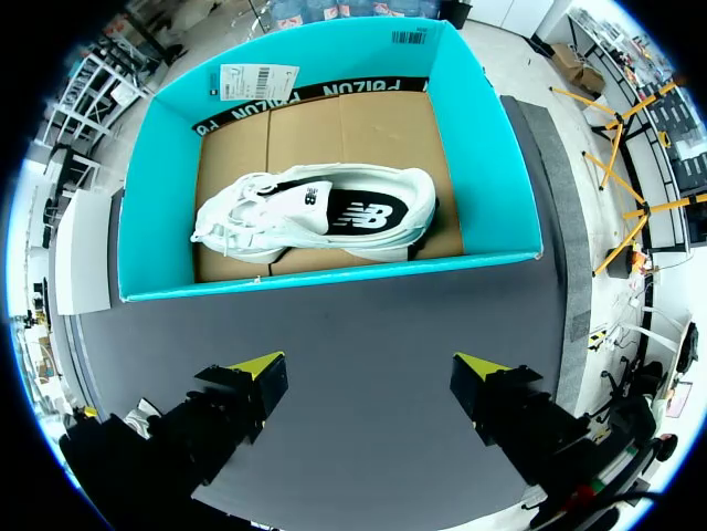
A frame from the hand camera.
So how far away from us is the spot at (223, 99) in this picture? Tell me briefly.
0.217 m, roughly.
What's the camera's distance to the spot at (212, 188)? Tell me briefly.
It's roughly 0.287 m from the lens.
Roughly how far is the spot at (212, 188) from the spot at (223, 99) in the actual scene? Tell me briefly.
It comes to 0.145 m.
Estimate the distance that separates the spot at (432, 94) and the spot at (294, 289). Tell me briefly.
Just about 0.345 m.
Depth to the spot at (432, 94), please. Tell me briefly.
0.262 m.
